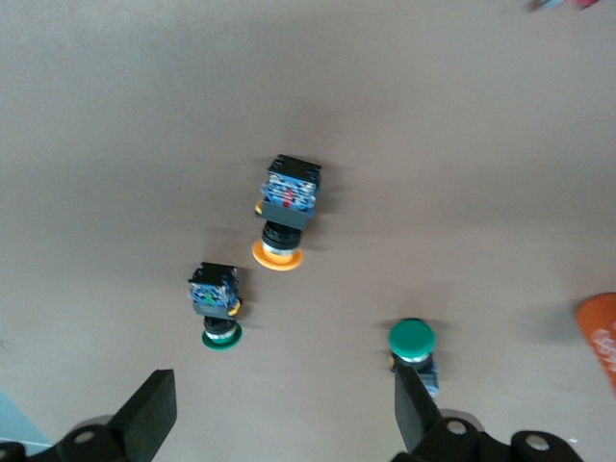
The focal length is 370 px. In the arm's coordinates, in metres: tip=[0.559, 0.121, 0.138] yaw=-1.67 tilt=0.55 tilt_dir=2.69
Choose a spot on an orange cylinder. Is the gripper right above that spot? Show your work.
Orange cylinder: pixel (595, 315)
Where the gripper would land: (335, 210)
Offset right in the image ≈ 0.196 m
Offset up in the image ≈ -0.064 m
Image right, in the arm's axes = (cos(yaw), sin(yaw)) = (cos(-1.67), sin(-1.67)) = (-0.099, -0.995)
Image up, in the arm's axes = (-sin(yaw), cos(yaw)) = (0.995, -0.099)
Move = offset right × image right + offset up × image up = 0.196 × (-0.099, -0.995) + (-0.064) × (0.995, -0.099) = (-0.083, -0.189) m
Goal = tip + move = (0.559, 0.121) + (-0.083, -0.189) = (0.476, -0.068) m
Length of the move = √((-0.083)² + (-0.189)²) = 0.206 m
Lined up (within 0.02 m)? 0.206 ≥ 0.02, so no
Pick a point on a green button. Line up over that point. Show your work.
Green button: pixel (411, 336)
Where the gripper would land: (335, 210)
Offset right in the image ≈ 0.069 m
Offset up in the image ≈ -0.104 m
Image right, in the arm's axes = (cos(yaw), sin(yaw)) = (cos(-1.67), sin(-1.67)) = (-0.099, -0.995)
Image up, in the arm's axes = (-sin(yaw), cos(yaw)) = (0.995, -0.099)
Move = offset right × image right + offset up × image up = 0.069 × (-0.099, -0.995) + (-0.104) × (0.995, -0.099) = (-0.110, -0.058) m
Goal = tip + move = (0.559, 0.121) + (-0.110, -0.058) = (0.449, 0.063) m
Length of the move = √((-0.110)² + (-0.058)²) = 0.124 m
Lined up before the move (within 0.02 m)? 0.124 ≥ 0.02, so no
